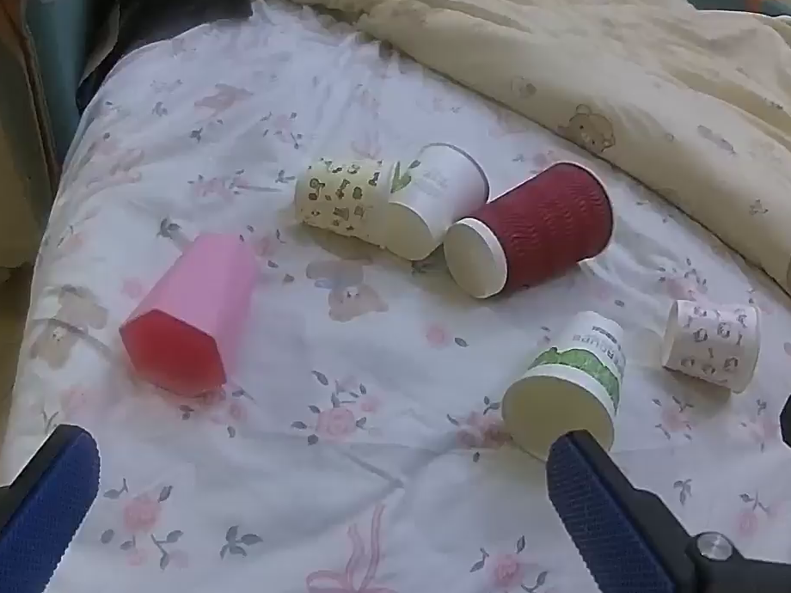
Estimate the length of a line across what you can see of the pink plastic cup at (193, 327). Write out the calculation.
True size: about 10.5 cm
Edges: (150, 382), (252, 254)
Apparent size = sqrt((252 - 150)^2 + (382 - 254)^2) = 164 px
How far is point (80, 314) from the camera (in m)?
0.321
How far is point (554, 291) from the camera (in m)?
0.394
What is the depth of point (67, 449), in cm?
9.2
